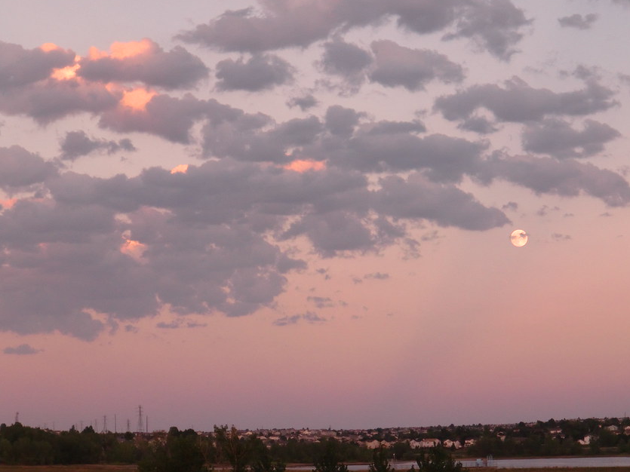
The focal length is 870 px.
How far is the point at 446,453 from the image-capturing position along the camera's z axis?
6538 centimetres

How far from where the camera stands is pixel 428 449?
73337mm

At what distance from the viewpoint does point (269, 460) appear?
233 feet

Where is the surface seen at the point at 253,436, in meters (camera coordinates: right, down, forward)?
(-5.48, 17.87, 77.53)

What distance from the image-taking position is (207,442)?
78.7 metres

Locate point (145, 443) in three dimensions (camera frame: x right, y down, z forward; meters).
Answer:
(-15.29, 18.85, 79.36)

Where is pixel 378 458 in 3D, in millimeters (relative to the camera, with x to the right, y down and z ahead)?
(4970, 17491, 68199)

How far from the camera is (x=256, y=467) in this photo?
70329 millimetres

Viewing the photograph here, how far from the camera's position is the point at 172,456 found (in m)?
66.5

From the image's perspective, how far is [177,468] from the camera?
216 ft

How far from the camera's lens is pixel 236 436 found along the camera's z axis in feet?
259

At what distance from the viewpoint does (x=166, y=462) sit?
215ft
